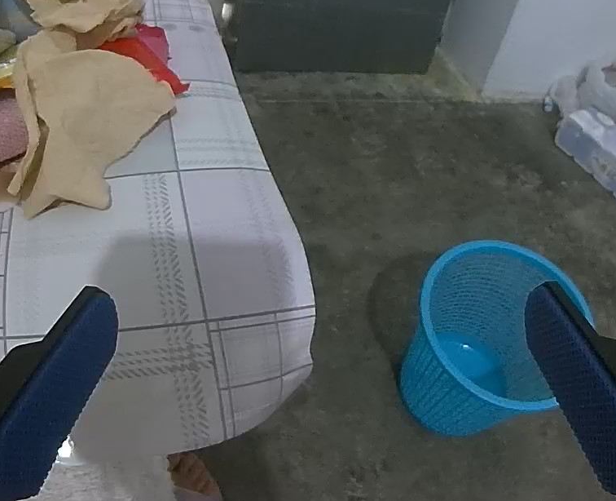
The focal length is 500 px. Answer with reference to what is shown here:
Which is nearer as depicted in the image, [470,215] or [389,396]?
[389,396]

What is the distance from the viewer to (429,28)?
1205 mm

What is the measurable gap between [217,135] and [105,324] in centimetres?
23.1

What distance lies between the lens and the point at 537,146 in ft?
3.999

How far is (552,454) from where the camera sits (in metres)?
0.685

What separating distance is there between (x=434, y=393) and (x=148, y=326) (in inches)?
18.64

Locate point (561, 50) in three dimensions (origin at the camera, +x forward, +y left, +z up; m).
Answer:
(1.241, -0.737, 0.551)

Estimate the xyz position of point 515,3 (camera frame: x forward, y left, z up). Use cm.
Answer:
(109.3, -53.1, 61.0)

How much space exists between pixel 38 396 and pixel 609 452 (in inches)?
3.87

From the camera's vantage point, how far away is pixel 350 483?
632 millimetres

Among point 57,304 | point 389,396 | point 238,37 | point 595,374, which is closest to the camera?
point 595,374

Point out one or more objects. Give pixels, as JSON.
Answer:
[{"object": "blue mesh wastebasket", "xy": [454, 386]}]

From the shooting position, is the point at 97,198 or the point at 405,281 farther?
the point at 405,281

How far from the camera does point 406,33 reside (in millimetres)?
1204

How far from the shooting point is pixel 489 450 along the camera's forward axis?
2.242 feet

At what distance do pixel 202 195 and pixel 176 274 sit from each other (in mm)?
55

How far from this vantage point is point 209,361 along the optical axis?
0.239 metres

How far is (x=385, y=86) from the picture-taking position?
49.37 inches
